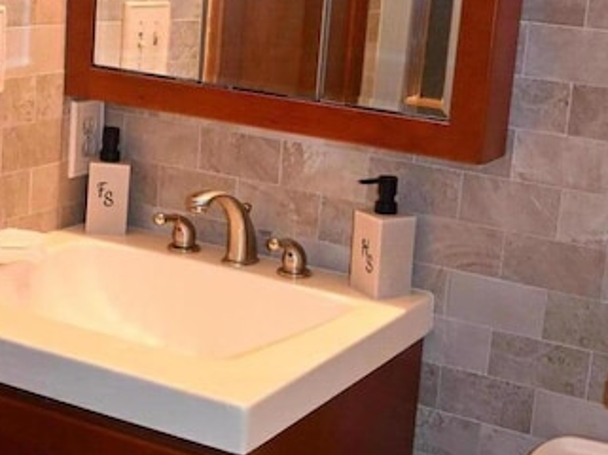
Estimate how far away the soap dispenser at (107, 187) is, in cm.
209.8
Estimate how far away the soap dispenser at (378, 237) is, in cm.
187.3
